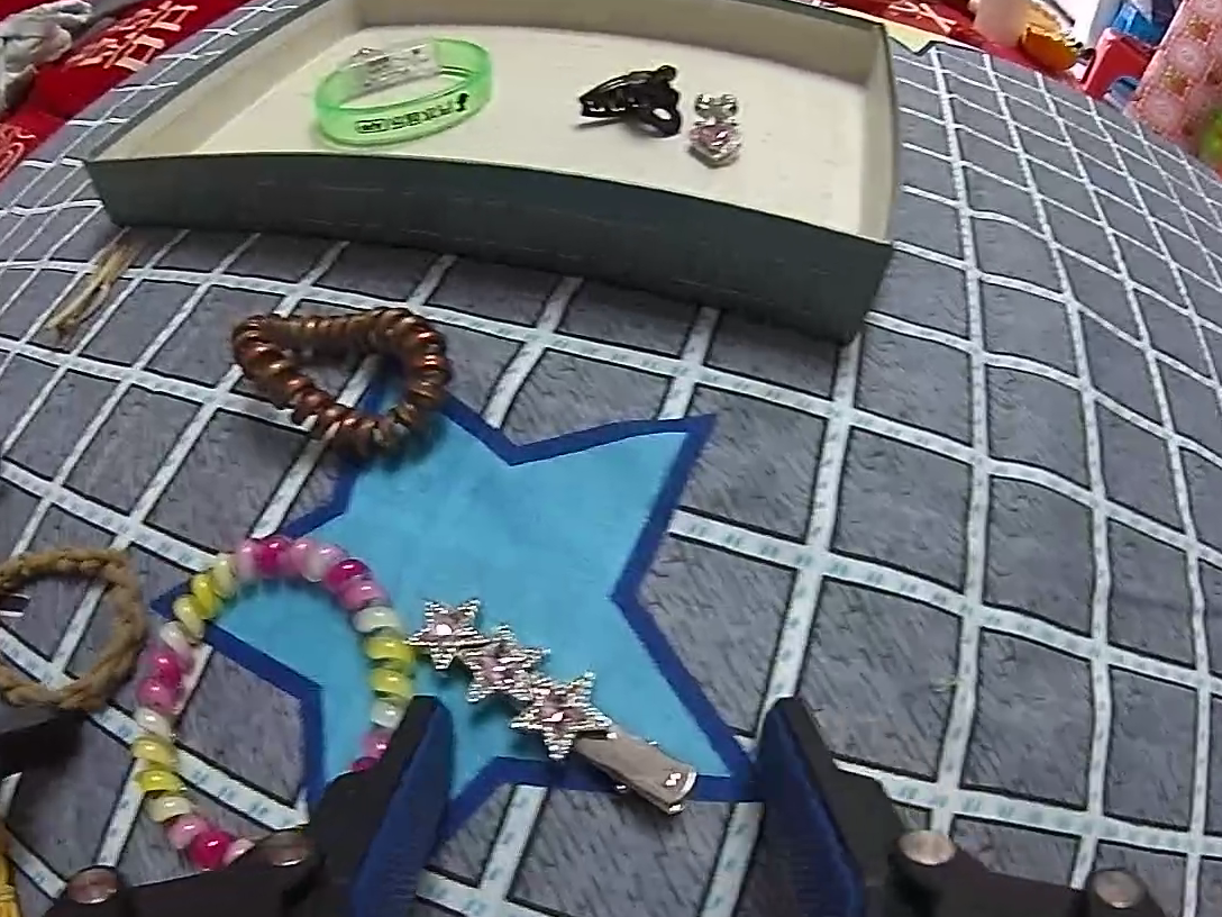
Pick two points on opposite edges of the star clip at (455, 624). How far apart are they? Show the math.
Real size ≈ 1.4 cm
Endpoints: (417, 647), (478, 611)
Apparent size = √((478 − 417)² + (647 − 611)²) = 71 px
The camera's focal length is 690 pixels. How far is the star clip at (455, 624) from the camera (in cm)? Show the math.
Distance from the camera = focal length × real size / apparent size = 690 × 1.4 / 71 = 13.6 cm
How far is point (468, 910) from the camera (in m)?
0.110
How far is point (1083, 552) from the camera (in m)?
0.145
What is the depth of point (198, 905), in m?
0.066
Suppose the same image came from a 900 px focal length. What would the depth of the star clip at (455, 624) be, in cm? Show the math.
Distance from the camera = focal length × real size / apparent size = 900 × 1.4 / 71 = 17.7 cm
